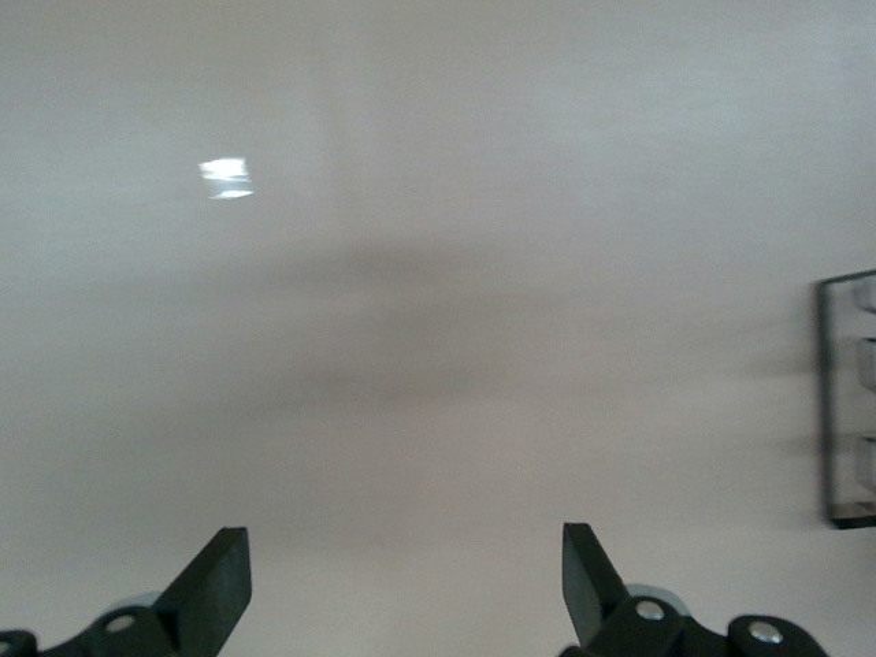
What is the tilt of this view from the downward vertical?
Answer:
16 degrees
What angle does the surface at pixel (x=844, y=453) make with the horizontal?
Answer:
4 degrees
